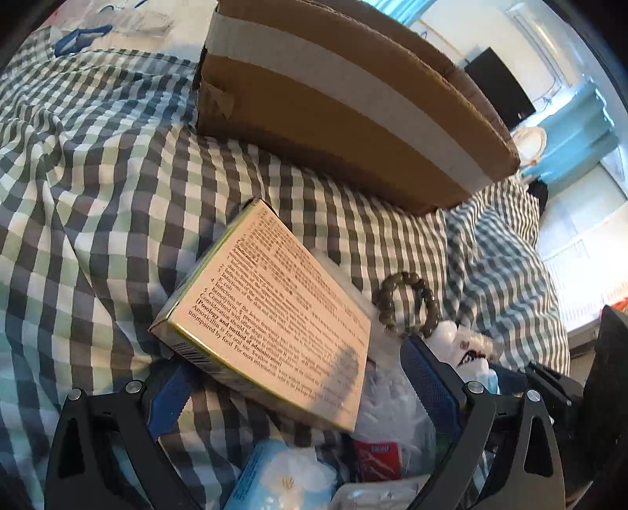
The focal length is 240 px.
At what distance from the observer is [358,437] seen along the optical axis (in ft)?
0.377

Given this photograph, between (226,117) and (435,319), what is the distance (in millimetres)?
232

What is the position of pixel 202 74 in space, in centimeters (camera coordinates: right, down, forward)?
(-6.7, -12.5, 10.7)

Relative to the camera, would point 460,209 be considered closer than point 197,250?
No

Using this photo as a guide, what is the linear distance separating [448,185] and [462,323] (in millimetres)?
143

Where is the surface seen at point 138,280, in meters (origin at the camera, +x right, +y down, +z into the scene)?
(-0.064, 0.004, 0.076)

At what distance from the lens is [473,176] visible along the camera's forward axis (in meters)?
0.166

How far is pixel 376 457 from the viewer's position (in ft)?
0.341

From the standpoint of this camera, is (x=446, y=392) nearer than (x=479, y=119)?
Yes

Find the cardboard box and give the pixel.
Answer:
(353, 102)

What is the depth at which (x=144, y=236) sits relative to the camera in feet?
0.268

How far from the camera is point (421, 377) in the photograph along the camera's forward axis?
0.280 ft

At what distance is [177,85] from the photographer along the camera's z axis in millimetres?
166

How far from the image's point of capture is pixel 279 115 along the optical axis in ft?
0.469

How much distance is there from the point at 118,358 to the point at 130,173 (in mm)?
82

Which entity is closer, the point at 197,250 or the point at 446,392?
the point at 446,392

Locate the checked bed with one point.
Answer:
(98,195)

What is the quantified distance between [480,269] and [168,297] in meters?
0.325

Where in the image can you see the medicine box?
[271, 314]

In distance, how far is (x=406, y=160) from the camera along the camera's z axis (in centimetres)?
16.8
